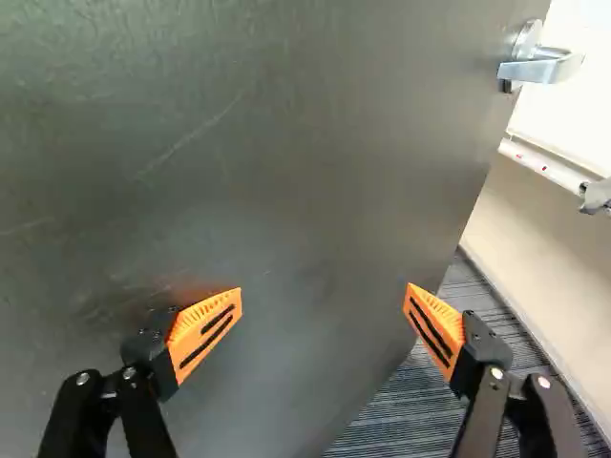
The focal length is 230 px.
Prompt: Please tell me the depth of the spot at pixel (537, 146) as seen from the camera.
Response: roughly 78.9 centimetres

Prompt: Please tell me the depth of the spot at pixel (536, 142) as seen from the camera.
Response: roughly 78.2 centimetres

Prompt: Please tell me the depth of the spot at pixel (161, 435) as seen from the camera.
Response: roughly 8.0 centimetres

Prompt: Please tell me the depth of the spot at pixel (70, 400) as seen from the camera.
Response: roughly 9.0 centimetres

